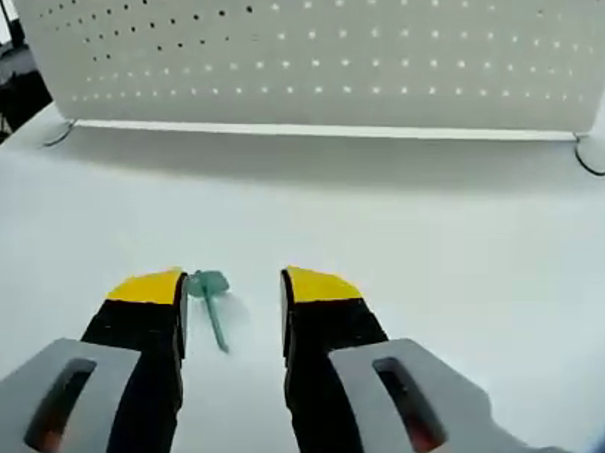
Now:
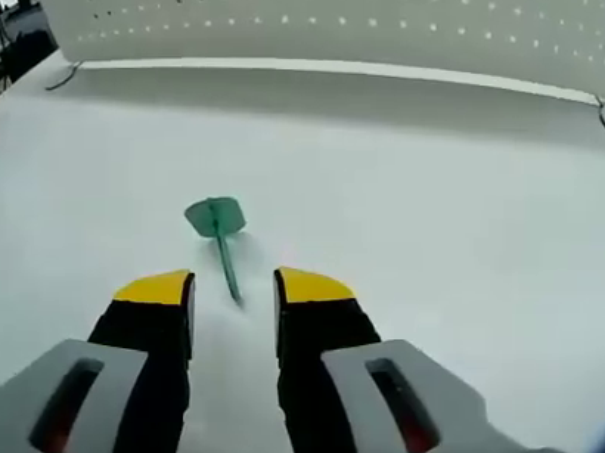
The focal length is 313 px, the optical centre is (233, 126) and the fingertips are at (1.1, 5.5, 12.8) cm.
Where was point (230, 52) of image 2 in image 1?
[218, 117]
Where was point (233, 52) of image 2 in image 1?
[221, 117]
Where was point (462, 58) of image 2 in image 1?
[440, 113]
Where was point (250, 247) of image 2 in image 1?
[235, 306]
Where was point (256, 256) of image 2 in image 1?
[239, 311]
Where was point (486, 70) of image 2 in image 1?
[463, 123]
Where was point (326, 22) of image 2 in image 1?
[307, 90]
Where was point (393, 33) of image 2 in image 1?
[369, 95]
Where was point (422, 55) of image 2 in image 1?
[401, 114]
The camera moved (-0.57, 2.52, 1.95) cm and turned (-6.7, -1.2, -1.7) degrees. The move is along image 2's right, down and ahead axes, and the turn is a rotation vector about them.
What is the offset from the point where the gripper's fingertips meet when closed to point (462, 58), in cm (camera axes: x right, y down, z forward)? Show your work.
Match in image 1: (440, 113)
Lens distortion: too large to triangulate
Depth ≈ 20.7 cm
Right of the camera ≈ 19.3 cm
Down from the camera ≈ -5.7 cm
Offset = (right, down, depth) - fingertips = (19.3, -5.7, 20.7) - (1.1, 5.5, 12.8) = (18.2, -11.2, 7.9) cm
Between the fingers? no
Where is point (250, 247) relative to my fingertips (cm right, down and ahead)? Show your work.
Match in image 1: (235, 306)
Lens distortion: too large to triangulate
Depth ≈ 15.4 cm
Right of the camera ≈ 0.9 cm
Down from the camera ≈ 6.3 cm
Offset = (right, down, depth) - fingertips = (0.9, 6.3, 15.4) - (1.1, 5.5, 12.8) = (-0.2, 0.8, 2.6) cm
Between the fingers? no
